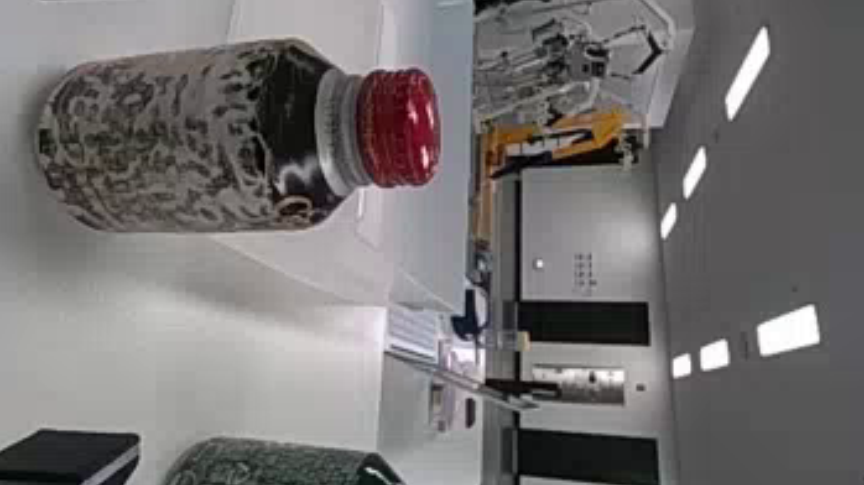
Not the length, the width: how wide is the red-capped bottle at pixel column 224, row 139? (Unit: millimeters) Best guess: 58 mm.
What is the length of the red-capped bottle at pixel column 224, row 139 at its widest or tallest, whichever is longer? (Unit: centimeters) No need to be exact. About 13 cm, I think.
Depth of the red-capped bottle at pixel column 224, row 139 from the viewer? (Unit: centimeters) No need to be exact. I'd say 16 cm.
